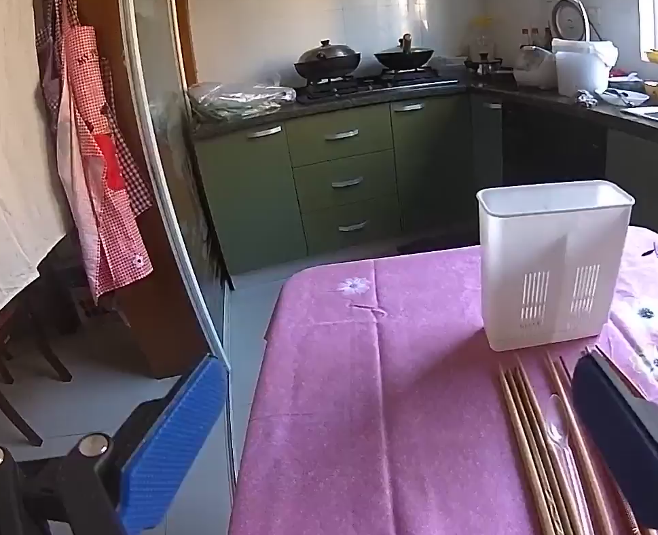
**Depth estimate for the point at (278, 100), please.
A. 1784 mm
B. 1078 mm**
A. 1784 mm

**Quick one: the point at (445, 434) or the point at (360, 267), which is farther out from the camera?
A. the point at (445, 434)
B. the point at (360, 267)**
B. the point at (360, 267)

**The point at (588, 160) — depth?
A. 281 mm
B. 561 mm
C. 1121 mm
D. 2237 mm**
C. 1121 mm

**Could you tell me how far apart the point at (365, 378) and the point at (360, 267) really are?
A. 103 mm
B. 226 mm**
B. 226 mm

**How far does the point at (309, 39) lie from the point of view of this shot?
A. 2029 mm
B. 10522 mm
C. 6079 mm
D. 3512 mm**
A. 2029 mm

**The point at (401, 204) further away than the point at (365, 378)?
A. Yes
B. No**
A. Yes

